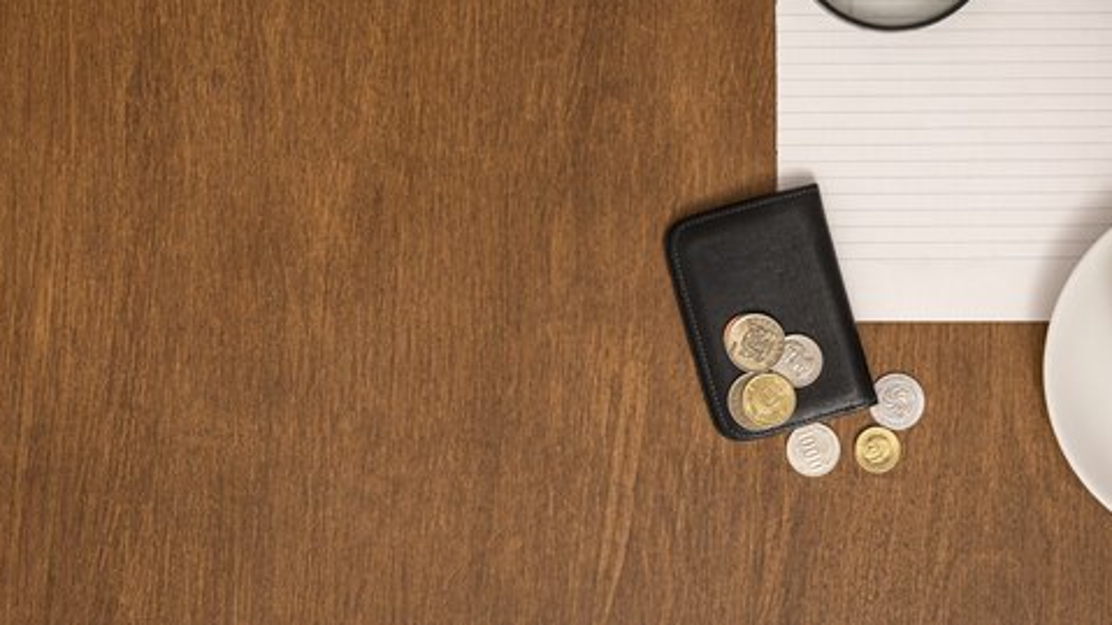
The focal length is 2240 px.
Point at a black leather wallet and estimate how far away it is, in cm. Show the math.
Position in the image: (774, 286)
Endpoints: (723, 207), (825, 414)
Size in the image = sqrt((825 - 723)^2 + (414 - 207)^2) = 231 px
Physical size: about 9.4 cm
Depth = focal length * physical size / size in the image = 2240 * 9.4 / 231 = 91.2 cm
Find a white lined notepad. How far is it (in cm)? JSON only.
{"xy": [980, 82], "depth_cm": 92.3}
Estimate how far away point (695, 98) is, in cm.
92.3
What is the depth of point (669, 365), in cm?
92.1
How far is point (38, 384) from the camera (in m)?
0.93
